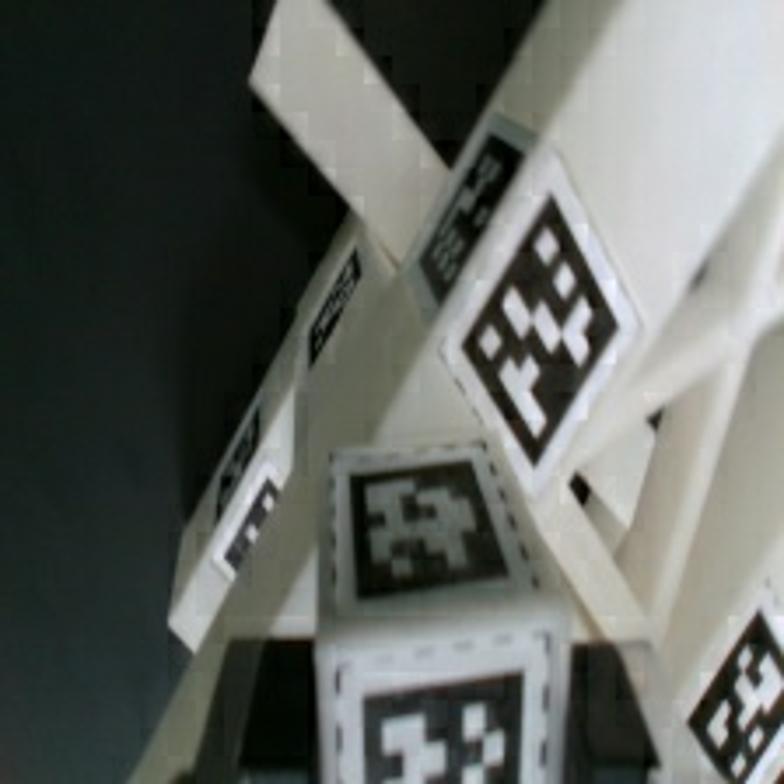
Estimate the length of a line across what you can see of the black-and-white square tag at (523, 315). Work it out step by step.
Physical span ≈ 2.7 cm
Edge pixels: (468, 287), (613, 363)
Span in pixels = sqrt((613 - 468)^2 + (363 - 287)^2) = 164 px
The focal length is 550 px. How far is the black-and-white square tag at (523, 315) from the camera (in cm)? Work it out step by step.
Distance from the camera = focal length * physical span / span in pixels = 550 * 2.7 / 164 = 9.1 cm
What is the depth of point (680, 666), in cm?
11.6
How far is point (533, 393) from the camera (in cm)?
9.4
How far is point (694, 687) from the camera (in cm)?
11.4
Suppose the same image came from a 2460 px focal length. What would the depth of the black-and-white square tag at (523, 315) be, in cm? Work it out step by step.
Distance from the camera = focal length * physical span / span in pixels = 2460 * 2.7 / 164 = 40.5 cm
